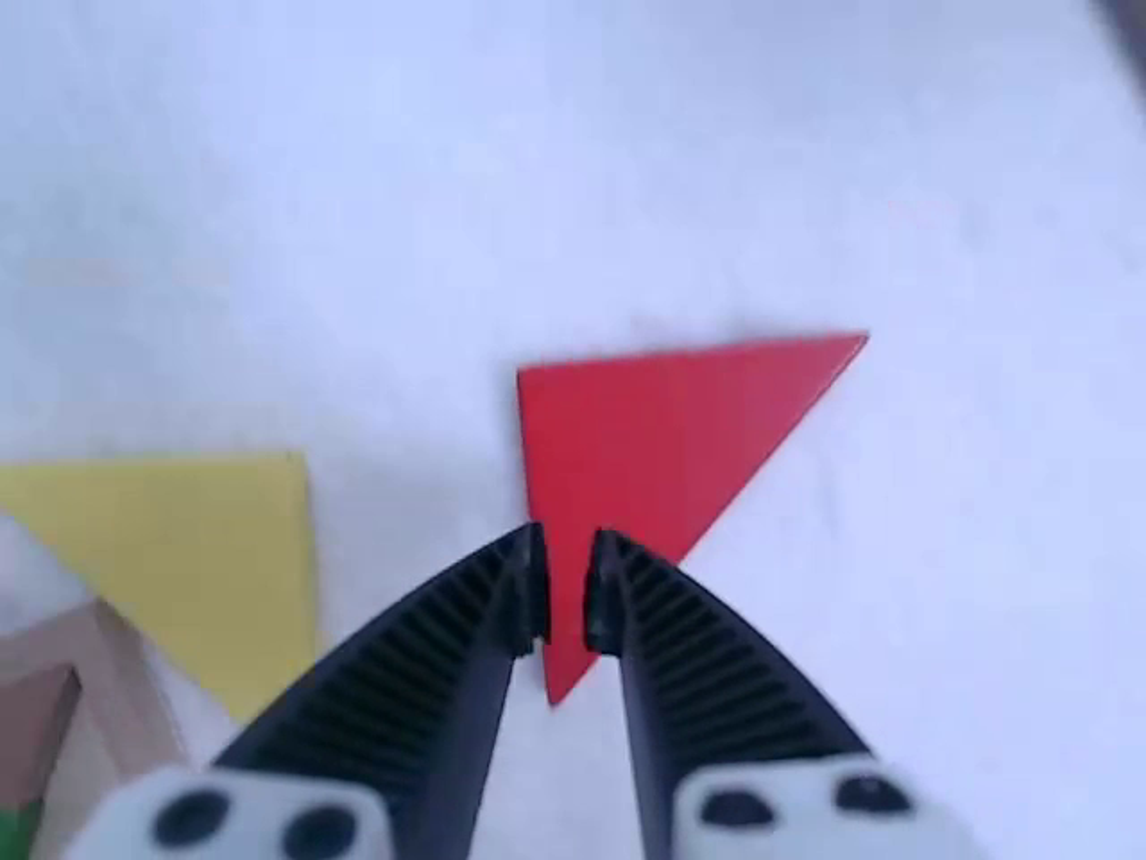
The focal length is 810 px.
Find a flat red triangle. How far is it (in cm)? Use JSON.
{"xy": [665, 430], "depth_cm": 16.4}
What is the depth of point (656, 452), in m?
0.165
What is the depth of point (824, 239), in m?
0.159
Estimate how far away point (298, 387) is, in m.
0.168
